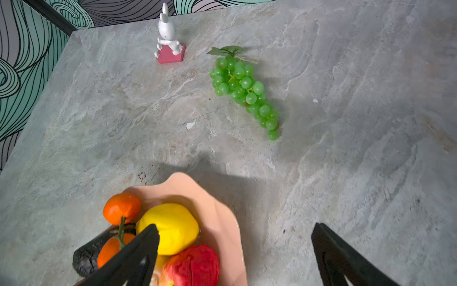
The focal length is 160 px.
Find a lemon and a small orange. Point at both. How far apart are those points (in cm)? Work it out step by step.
Lemon: at (176, 224), depth ≈ 21.7 cm
Small orange: at (122, 205), depth ≈ 22.5 cm
Gap across the image ≈ 8.2 cm
Depth gap = 22.5 - 21.7 = 0.8 cm
Distance = sqrt(gap across the image^2 + depth gap^2) = sqrt(8.2^2 + 0.8^2) = 8.2 cm
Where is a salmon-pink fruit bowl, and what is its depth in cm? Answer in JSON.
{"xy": [180, 190], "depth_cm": 25.4}
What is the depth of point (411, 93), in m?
0.255
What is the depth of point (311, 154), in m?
0.265
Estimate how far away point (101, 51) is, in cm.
49.4
